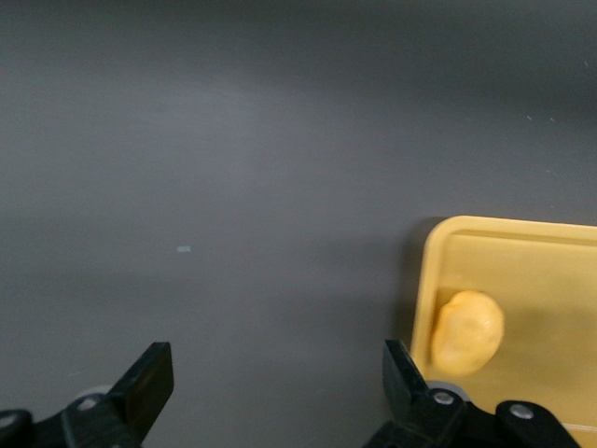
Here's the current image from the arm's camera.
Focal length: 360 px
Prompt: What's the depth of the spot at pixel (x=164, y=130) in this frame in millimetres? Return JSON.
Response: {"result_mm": 390}

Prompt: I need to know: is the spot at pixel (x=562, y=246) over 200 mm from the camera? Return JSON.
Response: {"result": true}

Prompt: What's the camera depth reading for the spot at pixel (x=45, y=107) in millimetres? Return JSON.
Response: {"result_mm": 395}

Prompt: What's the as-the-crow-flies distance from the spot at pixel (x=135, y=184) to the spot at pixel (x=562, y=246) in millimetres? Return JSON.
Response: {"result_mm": 464}

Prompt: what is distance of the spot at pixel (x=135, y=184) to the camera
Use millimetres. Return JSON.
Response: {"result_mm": 400}

